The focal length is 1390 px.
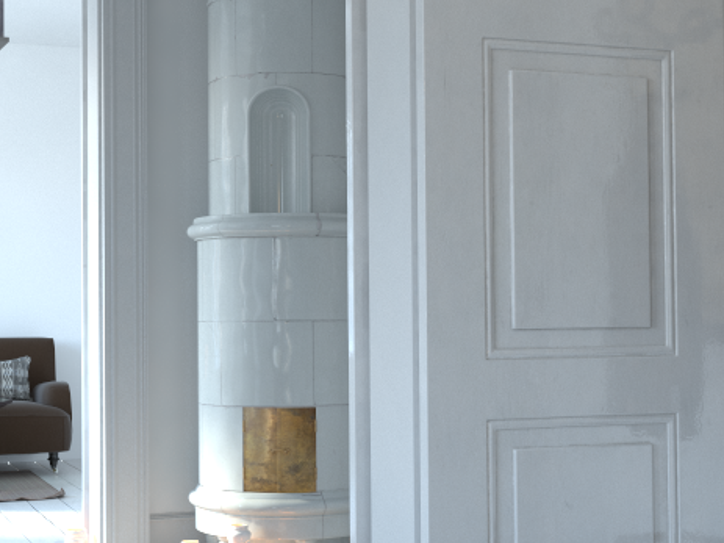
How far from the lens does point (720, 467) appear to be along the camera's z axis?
110 inches

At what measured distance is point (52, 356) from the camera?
907 cm

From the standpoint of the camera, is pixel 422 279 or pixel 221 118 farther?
pixel 221 118

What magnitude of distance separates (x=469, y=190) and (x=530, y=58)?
290 mm

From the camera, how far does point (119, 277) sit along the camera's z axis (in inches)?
214

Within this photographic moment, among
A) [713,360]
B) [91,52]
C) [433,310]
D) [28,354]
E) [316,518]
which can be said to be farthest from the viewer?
[28,354]

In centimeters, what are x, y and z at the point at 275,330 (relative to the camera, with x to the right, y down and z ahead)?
(-32, 22, 509)

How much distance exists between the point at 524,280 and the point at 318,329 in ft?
8.31

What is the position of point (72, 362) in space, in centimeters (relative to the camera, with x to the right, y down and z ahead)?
(-197, 62, 935)

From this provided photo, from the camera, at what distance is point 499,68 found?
8.66 feet

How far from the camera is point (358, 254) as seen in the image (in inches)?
114

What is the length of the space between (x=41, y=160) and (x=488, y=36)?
281 inches

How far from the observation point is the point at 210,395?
17.2 ft

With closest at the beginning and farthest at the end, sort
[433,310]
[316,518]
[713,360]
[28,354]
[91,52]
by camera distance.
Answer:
[433,310] < [713,360] < [316,518] < [91,52] < [28,354]

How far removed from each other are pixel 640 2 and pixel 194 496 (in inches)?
122

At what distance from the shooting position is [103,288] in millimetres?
5417

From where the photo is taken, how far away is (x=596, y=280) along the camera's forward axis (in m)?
2.69

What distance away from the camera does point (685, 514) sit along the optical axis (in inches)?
108

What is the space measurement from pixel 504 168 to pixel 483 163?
4cm

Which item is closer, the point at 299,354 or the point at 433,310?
the point at 433,310

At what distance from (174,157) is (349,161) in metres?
2.78

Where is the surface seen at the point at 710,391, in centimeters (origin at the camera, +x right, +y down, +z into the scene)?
(69, 24, 279)

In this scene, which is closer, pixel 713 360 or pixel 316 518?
pixel 713 360
